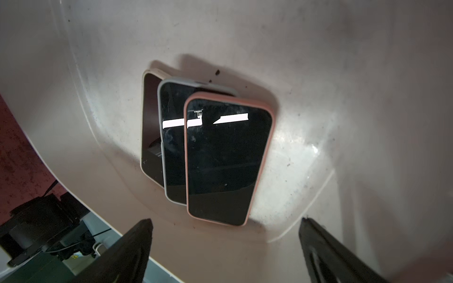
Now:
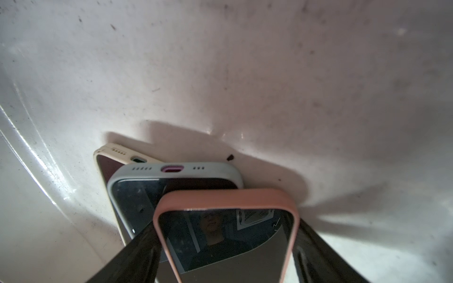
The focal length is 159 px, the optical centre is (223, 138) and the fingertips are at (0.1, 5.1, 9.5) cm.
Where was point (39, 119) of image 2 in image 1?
[95, 55]
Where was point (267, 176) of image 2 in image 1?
[239, 85]
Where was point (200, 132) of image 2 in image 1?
[200, 54]
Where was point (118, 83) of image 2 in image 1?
[153, 21]
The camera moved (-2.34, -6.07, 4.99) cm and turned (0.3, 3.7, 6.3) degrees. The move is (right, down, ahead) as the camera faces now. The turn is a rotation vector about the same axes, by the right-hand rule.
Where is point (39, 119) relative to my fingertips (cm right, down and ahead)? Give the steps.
Match in image 1: (95, 55)
Lens distortion: small, but non-square pixels can throw off triangulation
Estimated depth ≈ 13.6 cm
Right of the camera = (x − centre x) × depth / focal length = (39 − 223) × 13.6 / 159 = -15.7 cm
Down from the camera = (y − centre y) × depth / focal length = (119 − 138) × 13.6 / 159 = -1.6 cm
From the fingertips = (right, down, depth) − fingertips = (-15.7, -1.6, 13.6) − (0.1, 5.1, 9.5) = (-15.8, -6.7, 4.1) cm
If I closed now, would that point be between the fingertips? no
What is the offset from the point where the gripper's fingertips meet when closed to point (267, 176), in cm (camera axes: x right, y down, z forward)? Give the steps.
Match in image 1: (239, 85)
Lens distortion: small, but non-square pixels can throw off triangulation
Estimated depth ≈ 8.6 cm
Right of the camera ≈ 2.4 cm
Down from the camera ≈ 1.9 cm
From the fingertips = (right, down, depth) − fingertips = (2.4, 1.9, 8.6) − (0.1, 5.1, 9.5) = (2.3, -3.2, -0.9) cm
If I closed now, would that point be between the fingertips? no
